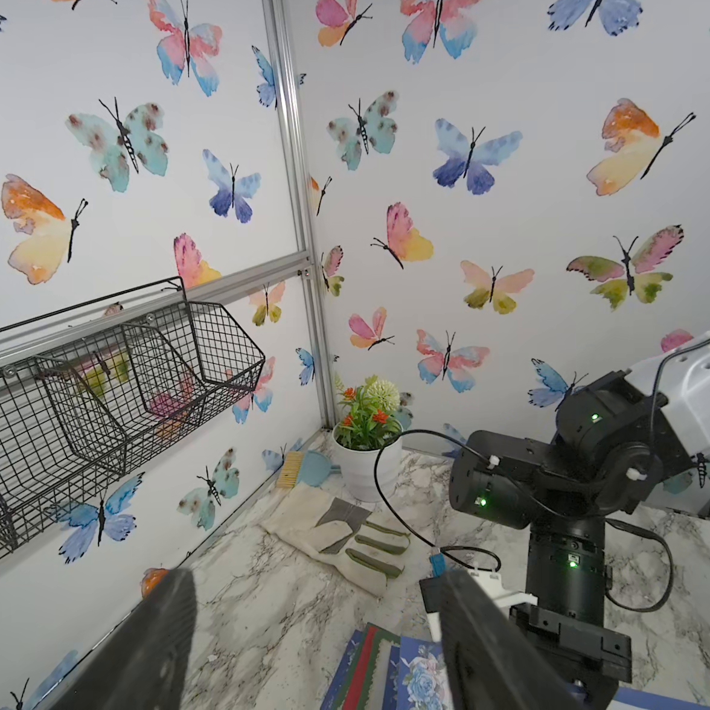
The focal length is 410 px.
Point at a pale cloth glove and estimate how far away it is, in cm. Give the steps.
Pixel: (351, 537)
Opposite edges: (285, 497), (403, 567)
Apparent size = √((403 − 285)² + (567 − 497)²) = 137 px
Real size ≈ 24.7 cm
Depth = focal length × real size ÷ apparent size = 410 × 24.7 ÷ 137 = 73.9 cm
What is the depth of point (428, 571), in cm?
60.5
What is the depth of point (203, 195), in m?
0.668
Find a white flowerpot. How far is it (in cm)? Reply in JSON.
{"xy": [355, 462], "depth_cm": 71.2}
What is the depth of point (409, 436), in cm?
93.2
